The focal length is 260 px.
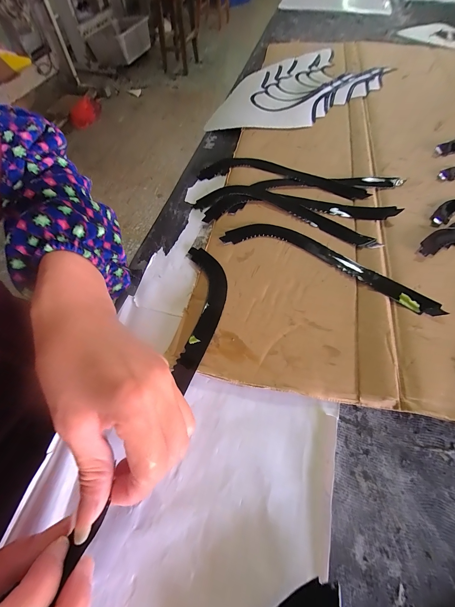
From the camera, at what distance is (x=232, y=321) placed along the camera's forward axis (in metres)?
0.243

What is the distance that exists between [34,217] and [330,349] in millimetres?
253

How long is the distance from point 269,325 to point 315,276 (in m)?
0.074

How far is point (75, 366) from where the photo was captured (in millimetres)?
144

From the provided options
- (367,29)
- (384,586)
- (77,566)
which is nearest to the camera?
(77,566)

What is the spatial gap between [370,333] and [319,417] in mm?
86

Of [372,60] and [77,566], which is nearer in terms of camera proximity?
[77,566]

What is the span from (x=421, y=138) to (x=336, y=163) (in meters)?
0.131

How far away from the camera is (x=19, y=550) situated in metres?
0.141

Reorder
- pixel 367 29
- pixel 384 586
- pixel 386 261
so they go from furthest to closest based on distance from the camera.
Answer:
pixel 367 29 → pixel 386 261 → pixel 384 586

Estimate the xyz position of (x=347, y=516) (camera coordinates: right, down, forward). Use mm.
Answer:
(81, 143, 177)

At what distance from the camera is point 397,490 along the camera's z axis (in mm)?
184

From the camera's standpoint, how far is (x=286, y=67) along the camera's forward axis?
512mm

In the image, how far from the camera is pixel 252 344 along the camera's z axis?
0.749ft

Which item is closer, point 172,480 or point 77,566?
point 77,566

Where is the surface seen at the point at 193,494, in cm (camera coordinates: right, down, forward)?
(-2.4, 13.4, 18.4)

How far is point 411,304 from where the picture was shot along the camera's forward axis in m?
0.241

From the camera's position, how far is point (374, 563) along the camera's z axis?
166mm

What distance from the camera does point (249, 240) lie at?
292 millimetres

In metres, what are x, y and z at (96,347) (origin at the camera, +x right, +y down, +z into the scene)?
(-0.075, 0.025, 0.150)

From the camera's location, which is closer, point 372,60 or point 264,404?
point 264,404

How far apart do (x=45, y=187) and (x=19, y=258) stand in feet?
0.228

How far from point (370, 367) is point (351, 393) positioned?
0.027 m
